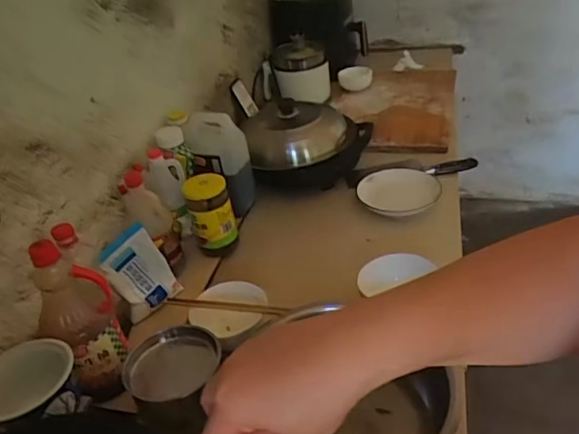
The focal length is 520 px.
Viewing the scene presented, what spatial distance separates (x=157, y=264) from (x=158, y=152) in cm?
22.3

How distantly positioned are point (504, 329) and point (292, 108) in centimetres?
103.2

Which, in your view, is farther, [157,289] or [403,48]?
[403,48]

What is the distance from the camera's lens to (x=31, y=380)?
0.720 meters

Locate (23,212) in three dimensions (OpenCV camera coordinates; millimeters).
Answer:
(-379, -6, 740)

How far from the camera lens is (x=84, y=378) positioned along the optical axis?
2.461 feet

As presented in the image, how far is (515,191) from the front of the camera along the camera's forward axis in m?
2.258

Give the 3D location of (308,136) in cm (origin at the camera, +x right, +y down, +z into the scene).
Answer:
(4.5, -18.5, 119.7)

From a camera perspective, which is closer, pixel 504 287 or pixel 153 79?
pixel 504 287

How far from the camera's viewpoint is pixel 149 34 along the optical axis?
3.507 feet

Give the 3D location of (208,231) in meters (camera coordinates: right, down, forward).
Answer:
(-0.157, 0.029, 1.012)

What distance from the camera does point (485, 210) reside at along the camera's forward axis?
2260 millimetres

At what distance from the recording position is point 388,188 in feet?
3.848

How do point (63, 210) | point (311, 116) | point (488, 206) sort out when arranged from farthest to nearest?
point (488, 206) > point (311, 116) > point (63, 210)

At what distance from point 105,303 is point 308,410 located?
0.542 metres

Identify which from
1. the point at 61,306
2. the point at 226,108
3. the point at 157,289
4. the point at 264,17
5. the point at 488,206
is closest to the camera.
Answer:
the point at 61,306

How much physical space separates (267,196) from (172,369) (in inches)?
21.93

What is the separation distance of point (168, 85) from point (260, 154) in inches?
9.79

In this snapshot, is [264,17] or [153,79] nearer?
[153,79]

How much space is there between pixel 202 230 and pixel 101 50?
37.0 cm

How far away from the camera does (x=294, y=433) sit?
0.949 ft

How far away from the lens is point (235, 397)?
0.958 feet

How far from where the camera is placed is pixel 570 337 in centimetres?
32.9
